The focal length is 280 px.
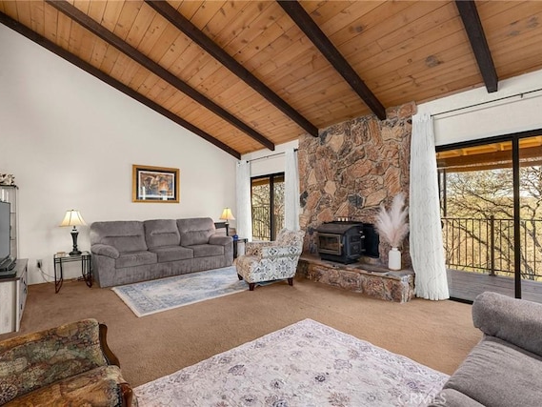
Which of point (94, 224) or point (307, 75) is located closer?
point (307, 75)

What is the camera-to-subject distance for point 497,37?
8.40 feet

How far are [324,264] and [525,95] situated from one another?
118 inches

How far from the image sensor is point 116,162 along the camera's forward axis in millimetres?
5206

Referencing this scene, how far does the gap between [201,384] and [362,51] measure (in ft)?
11.4

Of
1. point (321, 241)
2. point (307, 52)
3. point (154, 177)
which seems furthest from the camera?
point (154, 177)

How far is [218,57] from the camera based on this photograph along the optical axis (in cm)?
362

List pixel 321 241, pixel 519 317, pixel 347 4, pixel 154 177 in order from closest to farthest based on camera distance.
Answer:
pixel 519 317 < pixel 347 4 < pixel 321 241 < pixel 154 177

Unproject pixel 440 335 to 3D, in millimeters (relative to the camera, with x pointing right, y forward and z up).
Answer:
(1529, 2496, -1192)

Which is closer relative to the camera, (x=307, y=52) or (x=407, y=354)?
(x=407, y=354)

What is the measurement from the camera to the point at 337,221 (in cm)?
448

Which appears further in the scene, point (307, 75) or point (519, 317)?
point (307, 75)

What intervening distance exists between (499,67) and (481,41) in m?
0.56

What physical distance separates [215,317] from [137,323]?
780mm

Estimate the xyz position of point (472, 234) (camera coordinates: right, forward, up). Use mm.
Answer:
(3093, 4233, -466)

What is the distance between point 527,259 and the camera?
3.68 meters

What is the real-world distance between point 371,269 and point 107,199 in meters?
4.63

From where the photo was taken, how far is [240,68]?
382 centimetres

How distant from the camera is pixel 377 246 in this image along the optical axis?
4062mm

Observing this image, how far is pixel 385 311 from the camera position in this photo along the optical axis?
122 inches

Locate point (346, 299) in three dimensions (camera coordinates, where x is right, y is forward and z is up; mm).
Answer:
(942, 3480, -1202)

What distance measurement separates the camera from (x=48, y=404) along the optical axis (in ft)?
3.75

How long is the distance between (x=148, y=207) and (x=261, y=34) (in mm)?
3870
